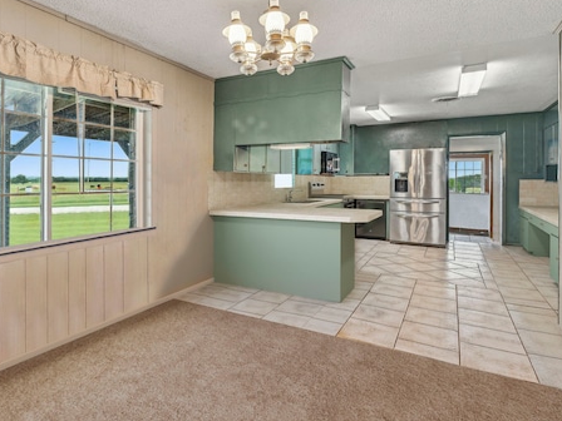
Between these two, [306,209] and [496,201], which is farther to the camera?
[496,201]

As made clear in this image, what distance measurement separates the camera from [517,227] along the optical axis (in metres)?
6.99

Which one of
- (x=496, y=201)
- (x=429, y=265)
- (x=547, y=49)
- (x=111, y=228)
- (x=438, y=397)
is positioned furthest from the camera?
(x=496, y=201)

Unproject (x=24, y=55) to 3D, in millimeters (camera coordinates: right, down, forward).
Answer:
(-1753, -1057, 2029)

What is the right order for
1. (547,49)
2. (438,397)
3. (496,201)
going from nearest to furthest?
1. (438,397)
2. (547,49)
3. (496,201)

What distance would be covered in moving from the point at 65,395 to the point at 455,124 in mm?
7609

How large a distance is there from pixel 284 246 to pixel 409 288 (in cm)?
160

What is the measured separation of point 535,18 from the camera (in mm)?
2821

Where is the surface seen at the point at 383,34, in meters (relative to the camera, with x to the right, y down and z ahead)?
(0.86, -1.54, 2.98)

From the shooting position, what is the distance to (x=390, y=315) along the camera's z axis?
3413 mm

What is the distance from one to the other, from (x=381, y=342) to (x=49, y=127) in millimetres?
3052

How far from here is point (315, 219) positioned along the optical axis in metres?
3.61

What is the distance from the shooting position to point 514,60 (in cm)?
392

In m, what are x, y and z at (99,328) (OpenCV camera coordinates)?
(-1.56, 1.01, 2.78)

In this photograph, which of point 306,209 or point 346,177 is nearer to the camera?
point 306,209

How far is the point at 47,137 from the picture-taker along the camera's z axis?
2.30 metres

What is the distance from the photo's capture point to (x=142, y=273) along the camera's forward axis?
3.20 m

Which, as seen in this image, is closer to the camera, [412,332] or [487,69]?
[412,332]

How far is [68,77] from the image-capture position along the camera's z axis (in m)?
2.32

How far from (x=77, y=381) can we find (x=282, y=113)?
3078 millimetres

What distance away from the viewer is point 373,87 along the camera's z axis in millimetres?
4804

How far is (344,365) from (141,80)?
9.47 feet

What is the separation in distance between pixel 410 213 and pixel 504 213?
1.64m
